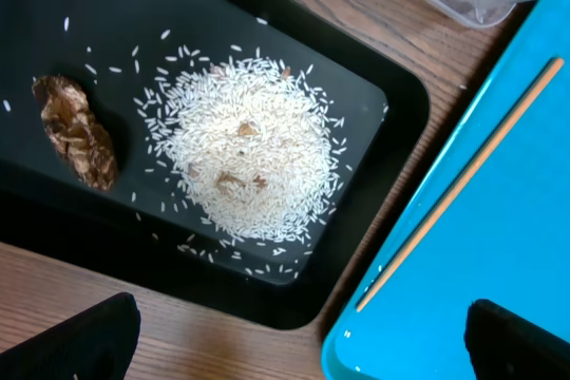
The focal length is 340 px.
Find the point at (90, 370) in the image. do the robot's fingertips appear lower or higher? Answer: Higher.
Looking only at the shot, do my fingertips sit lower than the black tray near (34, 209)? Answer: Yes.
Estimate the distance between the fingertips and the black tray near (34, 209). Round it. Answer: 21 cm.
